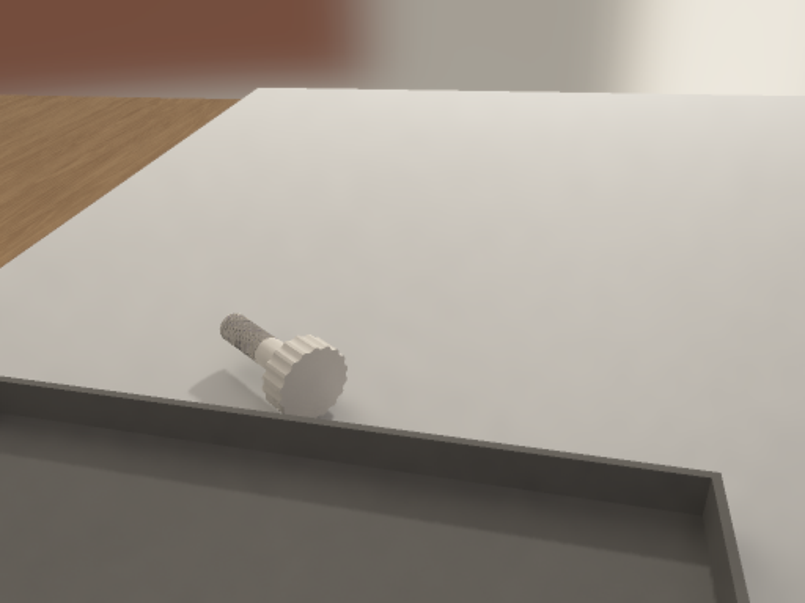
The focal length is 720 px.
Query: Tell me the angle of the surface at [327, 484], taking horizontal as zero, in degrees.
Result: about 0°
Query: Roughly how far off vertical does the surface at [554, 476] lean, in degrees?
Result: about 0°
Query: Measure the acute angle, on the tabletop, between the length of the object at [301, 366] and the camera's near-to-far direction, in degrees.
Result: about 42°
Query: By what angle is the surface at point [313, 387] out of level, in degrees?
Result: about 90°
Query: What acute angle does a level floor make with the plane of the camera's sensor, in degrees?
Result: about 61°
